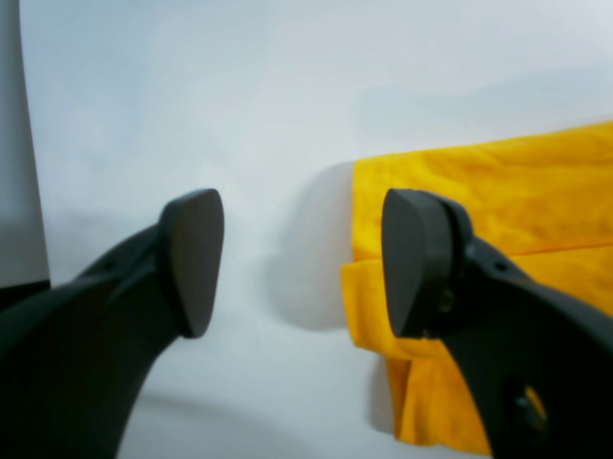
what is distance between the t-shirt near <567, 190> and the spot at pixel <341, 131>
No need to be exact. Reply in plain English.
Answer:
12 cm
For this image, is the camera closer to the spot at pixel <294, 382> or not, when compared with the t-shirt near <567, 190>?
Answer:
no
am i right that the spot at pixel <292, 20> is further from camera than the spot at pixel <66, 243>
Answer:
no
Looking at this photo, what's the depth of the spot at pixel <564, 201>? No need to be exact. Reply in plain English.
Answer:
16 cm, roughly.
